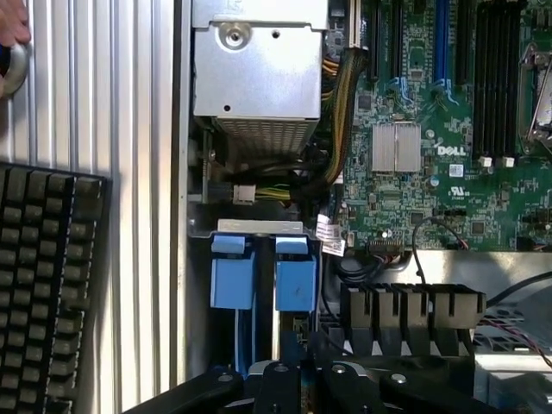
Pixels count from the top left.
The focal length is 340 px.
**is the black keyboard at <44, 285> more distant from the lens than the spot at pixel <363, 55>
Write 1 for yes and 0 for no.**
1

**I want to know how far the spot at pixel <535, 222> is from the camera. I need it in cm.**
31.0 centimetres

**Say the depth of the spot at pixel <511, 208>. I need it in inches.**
12.3 inches

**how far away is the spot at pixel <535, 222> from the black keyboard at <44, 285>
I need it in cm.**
44.7 centimetres

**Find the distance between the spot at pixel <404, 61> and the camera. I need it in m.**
0.307 metres

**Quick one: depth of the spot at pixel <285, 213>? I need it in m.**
0.255 metres

